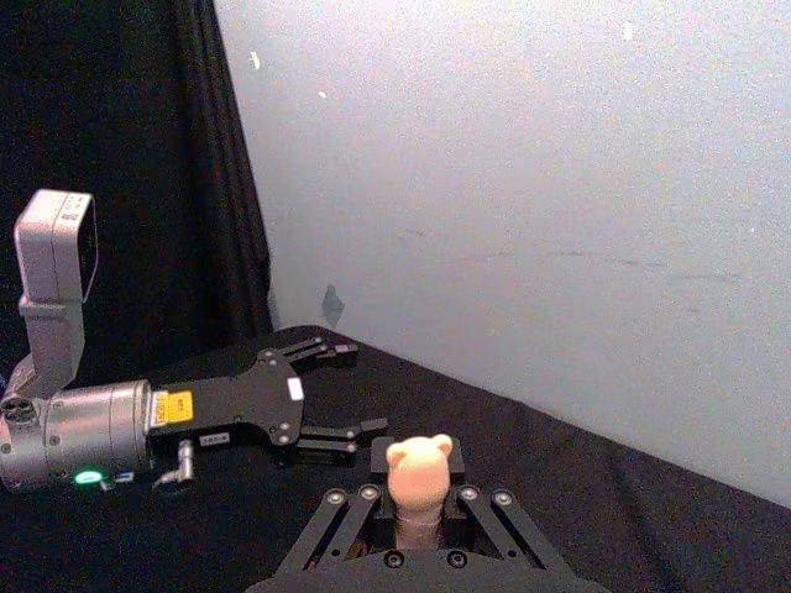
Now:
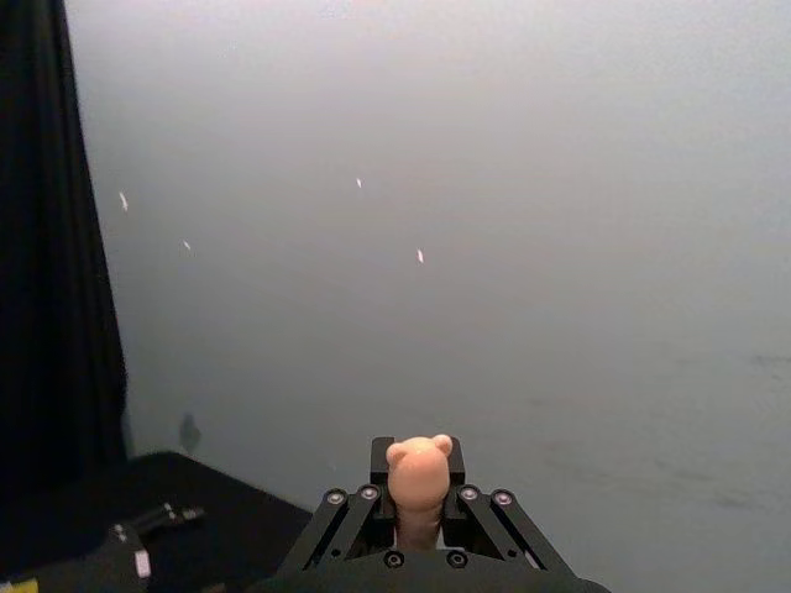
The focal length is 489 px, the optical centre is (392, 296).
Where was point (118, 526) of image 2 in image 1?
[267, 353]
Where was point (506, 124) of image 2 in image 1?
out of view
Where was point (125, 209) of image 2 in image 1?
[258, 67]
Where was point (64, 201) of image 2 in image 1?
[201, 67]
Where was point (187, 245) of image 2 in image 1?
[322, 93]
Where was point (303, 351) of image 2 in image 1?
[457, 195]
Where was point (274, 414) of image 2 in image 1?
[422, 275]
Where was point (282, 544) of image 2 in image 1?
[434, 408]
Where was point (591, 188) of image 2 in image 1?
out of view
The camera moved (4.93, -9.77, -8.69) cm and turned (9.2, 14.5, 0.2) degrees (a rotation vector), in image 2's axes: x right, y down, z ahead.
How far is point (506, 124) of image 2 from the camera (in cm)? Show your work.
Same point in image 1: out of view, so can't triangulate
Depth by eye ≈ 44.9 cm
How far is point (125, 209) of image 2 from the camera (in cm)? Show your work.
Same point in image 1: (258, 67)
Lens distortion: small
With the camera's turn undone = (258, 67) rotated by (-9.2, -14.5, -0.2) degrees = (125, 139)
Disparity in y = 139 − 209 = -70 px
Pixels from centre = 139 − 296 = -157 px
Depth = (focal length × move down − pixels from centre × move ahead) / disparity = (489 × (-9.77) − (-157) × (-8.69)) / (-70) = (-4777.53 − 1364.33) / (-70) = -6141.86 / (-70) = 87.7 cm
